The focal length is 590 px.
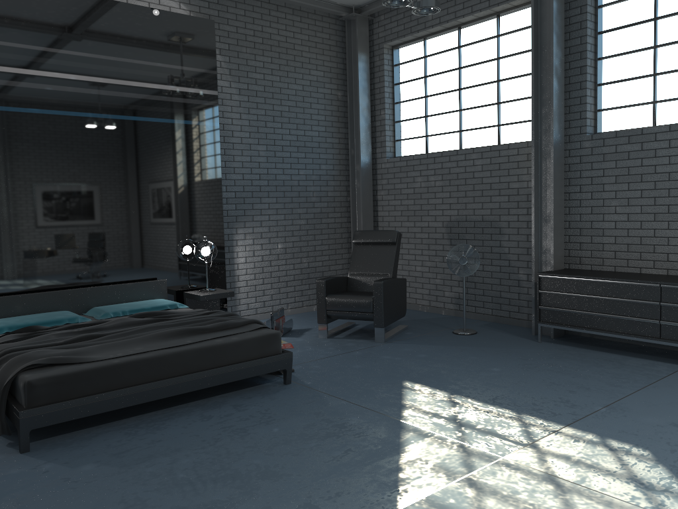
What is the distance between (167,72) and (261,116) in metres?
1.30

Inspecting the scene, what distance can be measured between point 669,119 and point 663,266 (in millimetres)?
1344

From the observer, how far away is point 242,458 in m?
3.24

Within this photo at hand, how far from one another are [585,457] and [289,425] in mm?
1734

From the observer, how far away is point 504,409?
3.89 meters

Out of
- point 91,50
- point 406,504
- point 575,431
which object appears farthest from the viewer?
point 91,50

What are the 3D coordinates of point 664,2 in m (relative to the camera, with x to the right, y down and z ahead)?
(2.94, -2.27, 5.31)

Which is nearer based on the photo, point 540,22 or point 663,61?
point 663,61

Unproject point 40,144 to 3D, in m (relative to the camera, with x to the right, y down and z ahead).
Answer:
(-2.80, -1.03, 5.51)

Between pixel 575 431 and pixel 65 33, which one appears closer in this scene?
pixel 575 431

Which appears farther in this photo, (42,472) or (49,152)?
(49,152)

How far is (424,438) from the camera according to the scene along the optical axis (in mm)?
3452

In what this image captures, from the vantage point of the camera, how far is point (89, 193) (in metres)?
5.81

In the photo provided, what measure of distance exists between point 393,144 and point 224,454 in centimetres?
553

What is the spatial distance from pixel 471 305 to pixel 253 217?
284 cm

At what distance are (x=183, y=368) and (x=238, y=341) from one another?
18.4 inches

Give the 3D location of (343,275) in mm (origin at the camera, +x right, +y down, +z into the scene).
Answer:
(69, 290, 8167)

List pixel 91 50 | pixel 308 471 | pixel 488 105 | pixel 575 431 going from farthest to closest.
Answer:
pixel 488 105
pixel 91 50
pixel 575 431
pixel 308 471

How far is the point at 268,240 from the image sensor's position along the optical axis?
7351mm

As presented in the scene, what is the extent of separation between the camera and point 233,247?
7.03m

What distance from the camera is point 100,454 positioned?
3.35 m

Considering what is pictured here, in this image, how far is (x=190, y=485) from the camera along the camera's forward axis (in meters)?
2.95

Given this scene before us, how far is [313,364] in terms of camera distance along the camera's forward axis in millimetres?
5168
